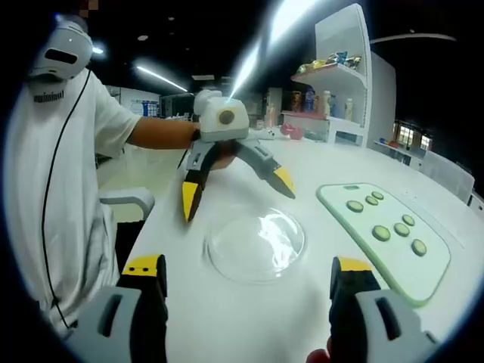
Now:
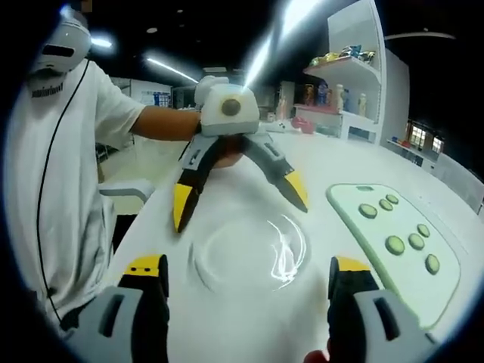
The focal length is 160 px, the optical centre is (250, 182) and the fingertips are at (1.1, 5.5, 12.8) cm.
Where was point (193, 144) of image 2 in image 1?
[194, 149]
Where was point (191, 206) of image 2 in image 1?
[196, 202]
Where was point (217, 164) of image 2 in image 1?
[213, 166]
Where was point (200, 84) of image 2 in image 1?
[198, 97]
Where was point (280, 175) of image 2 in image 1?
[269, 171]
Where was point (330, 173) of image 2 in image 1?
[319, 175]
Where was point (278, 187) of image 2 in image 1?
[268, 181]
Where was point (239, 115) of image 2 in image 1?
[232, 123]
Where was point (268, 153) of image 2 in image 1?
[259, 155]
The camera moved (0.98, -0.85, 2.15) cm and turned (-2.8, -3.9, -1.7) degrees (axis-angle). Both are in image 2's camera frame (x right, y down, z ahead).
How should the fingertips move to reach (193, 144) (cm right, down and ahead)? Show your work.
Same point in image 1: (194, 149)
Lens distortion: small
With the camera's turn undone = (194, 149) rotated by (2.8, 3.9, 1.7) degrees = (206, 140)
Parallax in x = 206 - 193 = 13 px
Pixels from centre = 206 - 250 = -44 px
Depth = (focal length · move right - pixels from centre · move ahead) / parallax = (160 · 0.98 - (-44) · 2.15) / 13 = (156.8 - (-94.6)) / 13 = 251.4 / 13 = 19.3 cm
Right of the camera ≈ -7.3 cm
Down from the camera ≈ -4.8 cm
From the fingertips = (right, down, depth) - fingertips = (-7.3, -4.8, 19.3) - (1.1, 5.5, 12.8) = (-8.4, -10.3, 6.5) cm
Between the fingers? no
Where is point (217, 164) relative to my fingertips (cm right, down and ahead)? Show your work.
Same point in image 1: (213, 166)
Lens distortion: small
With the camera's turn undone = (213, 166) rotated by (2.8, 3.9, 1.7) degrees = (225, 157)
Parallax in x = 225 - 217 = 8 px, too small to triangulate
Estimated depth ≈ 23.1 cm
Right of the camera = (x - centre x) · depth / focal length = (217 - 250) · 23.1 / 160 = -4.8 cm
Down from the camera = (y - centre y) · depth / focal length = (164 - 182) · 23.1 / 160 = -2.6 cm
From the fingertips = (right, down, depth) - fingertips = (-4.8, -2.6, 23.1) - (1.1, 5.5, 12.8) = (-5.9, -8.1, 10.3) cm
Between the fingers? no
